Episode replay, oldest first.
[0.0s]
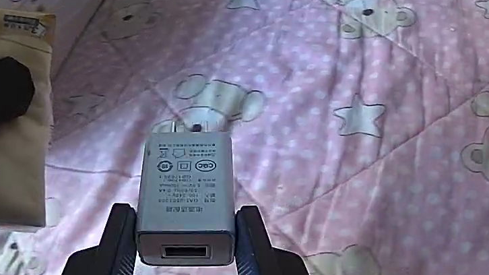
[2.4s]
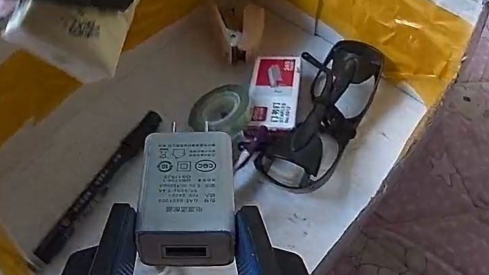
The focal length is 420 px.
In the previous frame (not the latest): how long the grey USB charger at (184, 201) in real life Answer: 4.3 cm
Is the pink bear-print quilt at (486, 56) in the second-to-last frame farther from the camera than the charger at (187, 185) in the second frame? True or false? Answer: true
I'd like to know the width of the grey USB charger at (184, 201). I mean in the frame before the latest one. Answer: 2.8 cm
